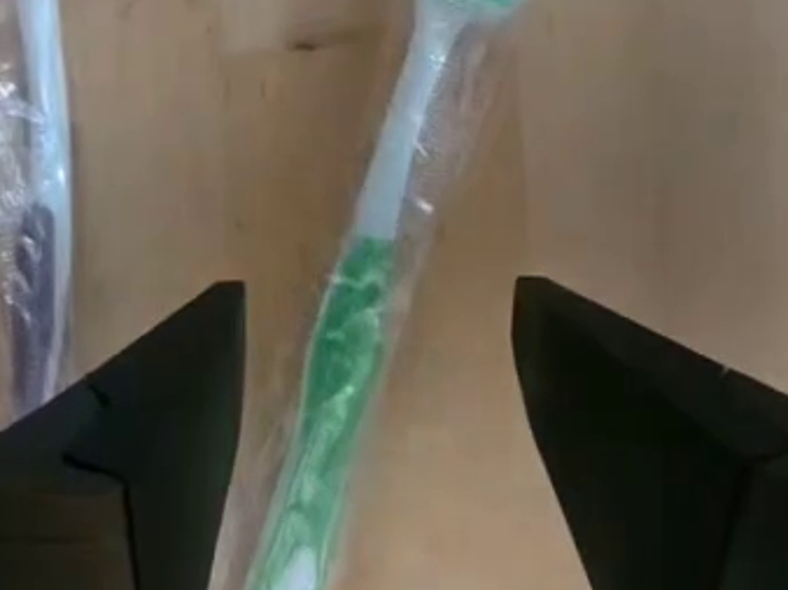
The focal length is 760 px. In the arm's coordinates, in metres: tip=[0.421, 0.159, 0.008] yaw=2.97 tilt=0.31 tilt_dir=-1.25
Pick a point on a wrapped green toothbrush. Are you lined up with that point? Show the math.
Wrapped green toothbrush: at (395, 220)
Going straight down, the gripper lands at: (399, 298)
Offset right in the picture ≈ 0.000 m
Offset up in the picture ≈ 0.013 m
Picture right, in the arm's axes = (cos(yaw), sin(yaw)) = (cos(2.97), sin(2.97)) = (-0.985, 0.171)
Picture up, in the arm's axes = (-sin(yaw), cos(yaw)) = (-0.171, -0.985)
Move = offset right × picture right + offset up × picture up = 0.000 × (-0.985, 0.171) + 0.013 × (-0.171, -0.985) = (-0.002, -0.013) m
New position = tip + move = (0.421, 0.159) + (-0.002, -0.013) = (0.419, 0.146) m
Distance to move = √((-0.002)² + (-0.013)²) = 0.013 m
Lined up (within 0.02 m)? 0.013 < 0.02, so yes
